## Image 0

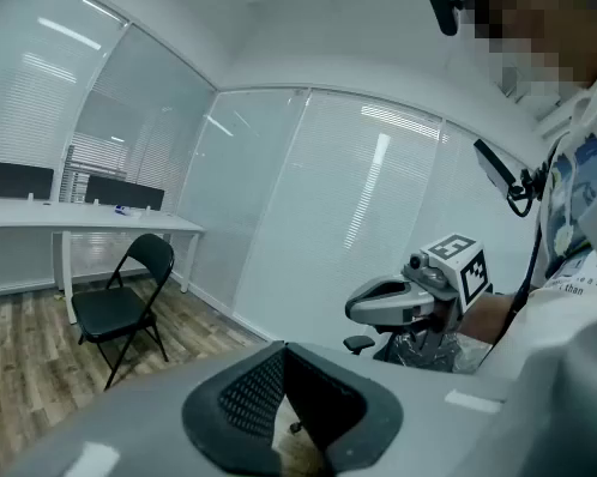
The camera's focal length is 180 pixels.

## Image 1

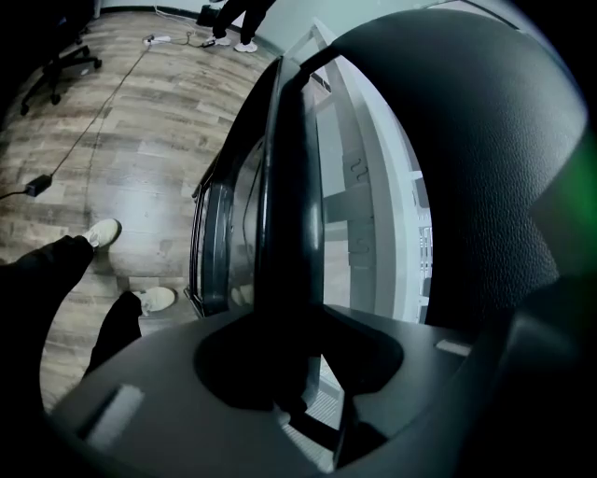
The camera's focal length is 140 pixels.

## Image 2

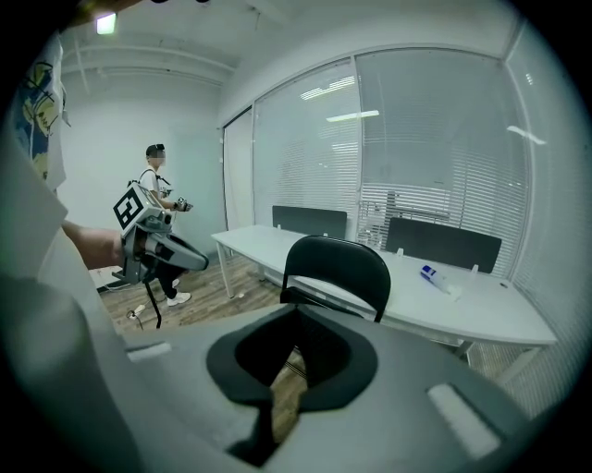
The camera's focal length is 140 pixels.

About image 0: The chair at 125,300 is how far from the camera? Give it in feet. 2.4 feet
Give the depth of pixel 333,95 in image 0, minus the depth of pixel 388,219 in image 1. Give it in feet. 4.2 feet
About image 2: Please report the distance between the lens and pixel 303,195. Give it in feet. 4.0 feet
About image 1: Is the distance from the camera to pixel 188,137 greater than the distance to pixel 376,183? yes
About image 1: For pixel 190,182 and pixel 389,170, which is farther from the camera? pixel 190,182
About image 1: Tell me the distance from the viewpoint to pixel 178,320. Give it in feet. 1.6 feet
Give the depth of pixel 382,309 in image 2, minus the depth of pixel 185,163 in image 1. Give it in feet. -0.6 feet
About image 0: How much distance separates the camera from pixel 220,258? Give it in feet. 5.5 feet
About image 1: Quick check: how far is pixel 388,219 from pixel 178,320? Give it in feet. 2.9 feet
